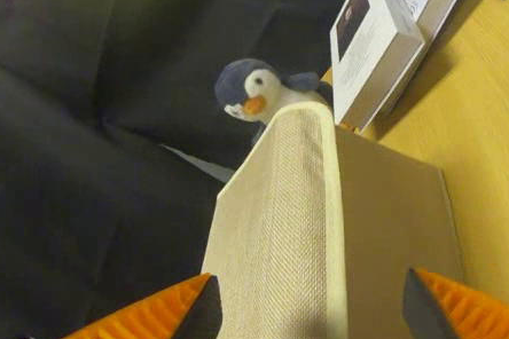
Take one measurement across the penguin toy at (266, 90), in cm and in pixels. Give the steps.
Physical size ≈ 14.7 cm
Edges: (224, 110), (309, 72)
Apparent size = √((309 - 224)² + (110 - 72)²) = 93 px
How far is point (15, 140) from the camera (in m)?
0.817
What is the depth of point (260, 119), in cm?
59.9
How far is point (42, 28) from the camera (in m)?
0.842
